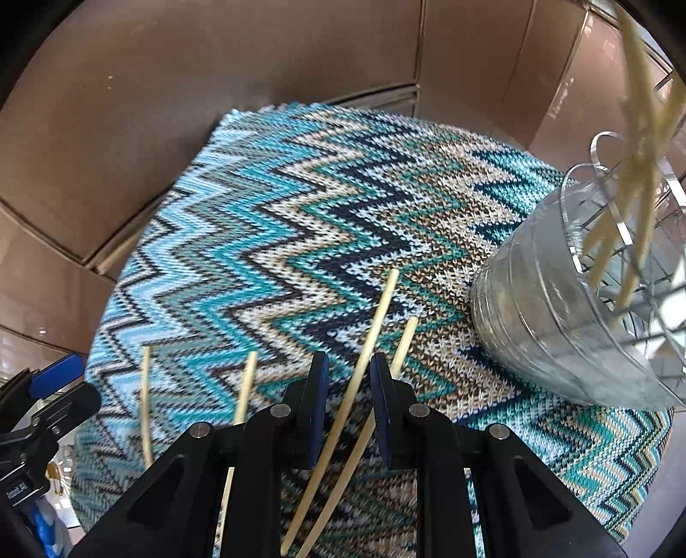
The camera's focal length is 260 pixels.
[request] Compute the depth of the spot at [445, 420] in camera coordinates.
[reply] 7.3 cm
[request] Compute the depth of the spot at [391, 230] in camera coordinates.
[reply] 16.3 cm
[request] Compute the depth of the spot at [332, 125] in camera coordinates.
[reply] 20.1 cm
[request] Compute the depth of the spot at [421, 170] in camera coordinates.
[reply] 17.7 cm
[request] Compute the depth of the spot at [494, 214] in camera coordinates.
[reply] 16.2 cm
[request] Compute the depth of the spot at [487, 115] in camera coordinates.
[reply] 44.6 cm
